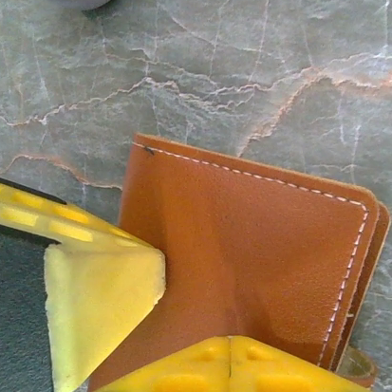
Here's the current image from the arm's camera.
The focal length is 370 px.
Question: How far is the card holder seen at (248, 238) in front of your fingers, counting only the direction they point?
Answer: 1.6 centimeters

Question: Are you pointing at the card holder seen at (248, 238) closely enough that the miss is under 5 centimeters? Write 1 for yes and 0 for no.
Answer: 1

